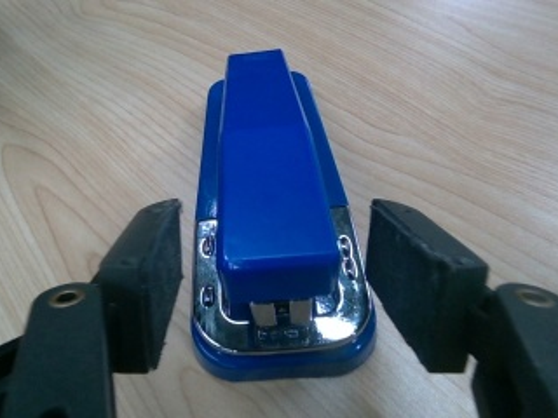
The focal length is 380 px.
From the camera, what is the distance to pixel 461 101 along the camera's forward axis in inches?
7.20

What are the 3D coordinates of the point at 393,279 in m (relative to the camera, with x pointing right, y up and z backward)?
(0.025, -0.016, -0.087)

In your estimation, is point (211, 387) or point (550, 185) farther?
point (550, 185)

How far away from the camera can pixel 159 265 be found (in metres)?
0.073

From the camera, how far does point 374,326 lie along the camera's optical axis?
0.115 meters

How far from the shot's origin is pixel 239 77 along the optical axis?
0.129 metres

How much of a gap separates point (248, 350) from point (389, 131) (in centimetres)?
11.6

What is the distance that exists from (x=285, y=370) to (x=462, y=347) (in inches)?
2.10

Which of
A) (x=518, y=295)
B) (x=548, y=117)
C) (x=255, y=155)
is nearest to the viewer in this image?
(x=518, y=295)

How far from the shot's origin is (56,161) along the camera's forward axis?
171mm

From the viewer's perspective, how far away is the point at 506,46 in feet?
0.672

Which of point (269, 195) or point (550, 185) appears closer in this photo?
point (269, 195)

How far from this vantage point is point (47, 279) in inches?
5.38

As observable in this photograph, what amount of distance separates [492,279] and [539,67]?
0.406ft

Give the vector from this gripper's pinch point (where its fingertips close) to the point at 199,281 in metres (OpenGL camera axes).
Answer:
(-0.024, -0.016, -0.005)

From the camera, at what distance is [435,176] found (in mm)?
159

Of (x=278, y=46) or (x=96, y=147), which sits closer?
(x=96, y=147)

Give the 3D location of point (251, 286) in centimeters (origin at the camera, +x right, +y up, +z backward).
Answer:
(-0.6, -1.5, -7.6)

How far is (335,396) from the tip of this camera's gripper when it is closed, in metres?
0.052

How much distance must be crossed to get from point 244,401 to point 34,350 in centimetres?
7.5

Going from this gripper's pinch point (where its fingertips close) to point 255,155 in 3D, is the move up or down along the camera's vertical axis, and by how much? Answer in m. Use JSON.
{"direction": "up", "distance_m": 0.019}

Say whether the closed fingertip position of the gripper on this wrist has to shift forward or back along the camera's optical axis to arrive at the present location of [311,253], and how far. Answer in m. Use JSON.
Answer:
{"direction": "back", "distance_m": 0.039}

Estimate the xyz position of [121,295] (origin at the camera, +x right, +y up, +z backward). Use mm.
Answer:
(-28, -15, -65)

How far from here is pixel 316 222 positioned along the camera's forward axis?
78mm

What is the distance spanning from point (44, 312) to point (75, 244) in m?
0.096

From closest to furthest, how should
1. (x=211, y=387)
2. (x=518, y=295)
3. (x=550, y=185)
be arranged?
(x=518, y=295) < (x=211, y=387) < (x=550, y=185)

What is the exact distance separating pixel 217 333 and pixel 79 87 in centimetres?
16.8
